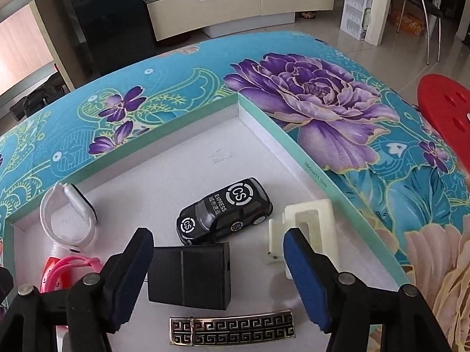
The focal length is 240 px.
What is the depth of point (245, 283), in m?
0.154
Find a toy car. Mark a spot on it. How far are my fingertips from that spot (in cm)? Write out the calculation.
Where the fingertips would meet: at (218, 236), depth ≈ 12.9 cm
Toy car: at (242, 204), depth ≈ 16.1 cm
Ahead = object depth - fingertip depth = 16.1 - 12.9 = 3.2 cm
Right of the fingertips ≈ 1.6 cm
Down from the fingertips ≈ -1.4 cm
Total distance = sqrt(ahead^2 + right^2 + down^2) = sqrt(3.2^2 + 1.6^2 + (-1.4)^2) = 3.8 cm
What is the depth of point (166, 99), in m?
0.278
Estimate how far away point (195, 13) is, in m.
1.054
